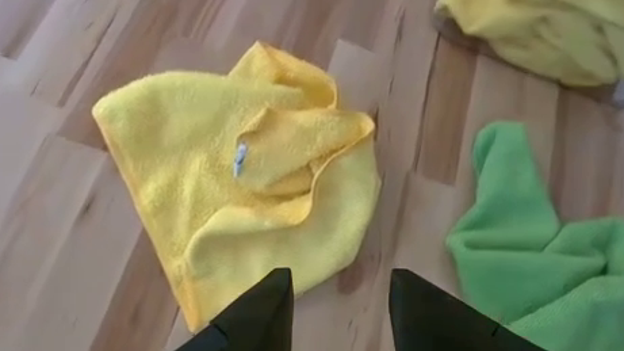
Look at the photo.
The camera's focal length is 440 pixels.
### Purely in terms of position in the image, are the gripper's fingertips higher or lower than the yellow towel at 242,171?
Lower

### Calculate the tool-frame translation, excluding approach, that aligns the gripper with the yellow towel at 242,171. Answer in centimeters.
Left 5.6cm; down 2.1cm

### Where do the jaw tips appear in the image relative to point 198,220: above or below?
Below

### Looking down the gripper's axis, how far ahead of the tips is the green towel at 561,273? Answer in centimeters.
18.9cm

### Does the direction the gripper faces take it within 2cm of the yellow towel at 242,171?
No

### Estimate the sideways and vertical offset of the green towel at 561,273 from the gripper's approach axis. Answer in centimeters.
Right 17.5cm; down 9.3cm

